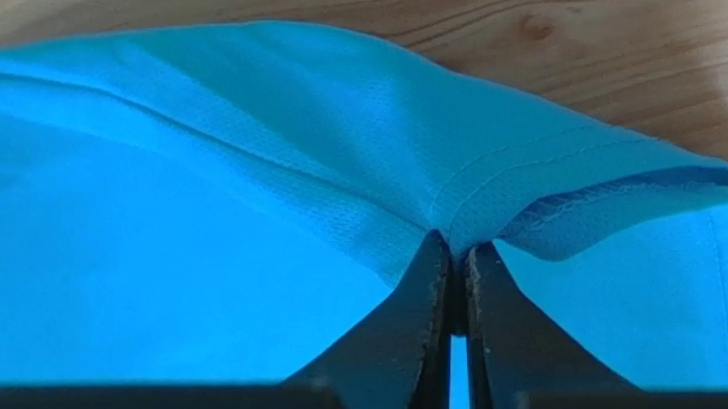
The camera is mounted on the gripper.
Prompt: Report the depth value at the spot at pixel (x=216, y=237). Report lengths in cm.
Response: 28.4 centimetres

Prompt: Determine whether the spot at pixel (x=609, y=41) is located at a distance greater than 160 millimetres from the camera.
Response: yep

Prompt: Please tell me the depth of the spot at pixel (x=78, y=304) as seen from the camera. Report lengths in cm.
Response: 32.4 centimetres

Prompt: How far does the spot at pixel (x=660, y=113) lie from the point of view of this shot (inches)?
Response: 8.0 inches

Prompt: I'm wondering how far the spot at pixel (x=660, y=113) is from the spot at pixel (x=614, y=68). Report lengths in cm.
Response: 1.8 centimetres

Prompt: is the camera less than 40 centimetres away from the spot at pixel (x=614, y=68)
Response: yep

